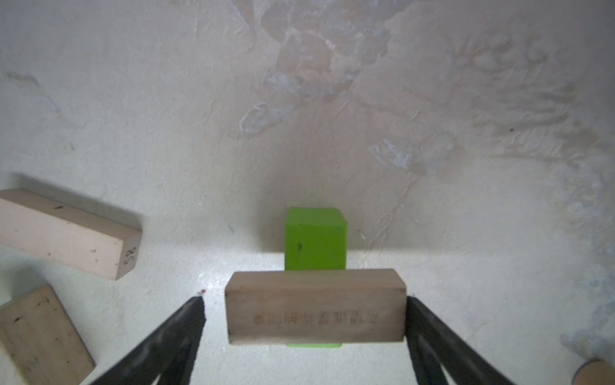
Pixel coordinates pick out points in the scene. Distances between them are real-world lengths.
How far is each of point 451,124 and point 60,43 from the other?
217 millimetres

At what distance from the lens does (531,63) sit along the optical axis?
0.117 meters

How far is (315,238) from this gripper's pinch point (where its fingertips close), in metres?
0.031

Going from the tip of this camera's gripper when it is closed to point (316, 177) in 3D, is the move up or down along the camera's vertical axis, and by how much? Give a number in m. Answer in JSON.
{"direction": "up", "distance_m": 0.057}

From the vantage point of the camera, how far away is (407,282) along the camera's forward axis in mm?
135

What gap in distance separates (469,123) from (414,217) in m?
0.058

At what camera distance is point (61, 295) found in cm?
13.7

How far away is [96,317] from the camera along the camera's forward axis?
0.458 ft

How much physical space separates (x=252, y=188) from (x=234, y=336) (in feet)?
0.224

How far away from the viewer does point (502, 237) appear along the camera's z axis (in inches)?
5.16

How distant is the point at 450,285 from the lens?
0.136 metres

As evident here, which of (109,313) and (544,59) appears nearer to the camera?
(544,59)

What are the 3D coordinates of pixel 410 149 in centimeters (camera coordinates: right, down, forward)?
(6.0, -2.1, 12.4)

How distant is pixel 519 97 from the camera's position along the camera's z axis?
0.119m

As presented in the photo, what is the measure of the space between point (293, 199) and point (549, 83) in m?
0.153

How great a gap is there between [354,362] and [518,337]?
10.7 centimetres

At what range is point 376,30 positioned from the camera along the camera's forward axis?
0.376 ft

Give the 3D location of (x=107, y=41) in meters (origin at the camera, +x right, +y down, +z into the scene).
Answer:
(-0.105, -0.074, 0.116)

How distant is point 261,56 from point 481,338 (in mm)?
211

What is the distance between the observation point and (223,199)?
0.419ft

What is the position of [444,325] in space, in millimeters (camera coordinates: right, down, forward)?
(50, 46, 77)

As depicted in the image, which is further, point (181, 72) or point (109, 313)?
point (109, 313)

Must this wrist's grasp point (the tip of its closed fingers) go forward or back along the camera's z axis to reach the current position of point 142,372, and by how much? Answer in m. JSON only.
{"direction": "back", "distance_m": 0.034}

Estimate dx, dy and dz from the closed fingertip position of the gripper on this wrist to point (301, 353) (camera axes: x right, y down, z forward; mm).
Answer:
(-1, 50, 48)

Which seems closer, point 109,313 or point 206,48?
point 206,48
